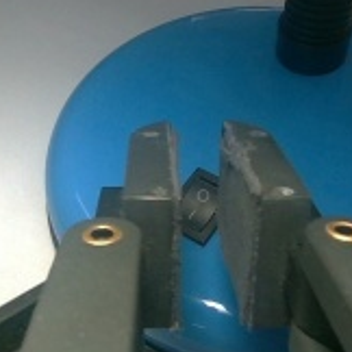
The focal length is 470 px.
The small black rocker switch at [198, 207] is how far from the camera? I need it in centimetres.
Around 13.4 centimetres.

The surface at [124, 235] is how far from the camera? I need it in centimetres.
Around 7.2 centimetres.

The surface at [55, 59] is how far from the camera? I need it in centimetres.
Around 21.0 centimetres.

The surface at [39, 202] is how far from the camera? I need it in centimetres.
Around 16.6 centimetres.

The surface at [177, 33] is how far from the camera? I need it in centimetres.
Around 17.9 centimetres.

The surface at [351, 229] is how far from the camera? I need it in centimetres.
Around 7.4 centimetres.

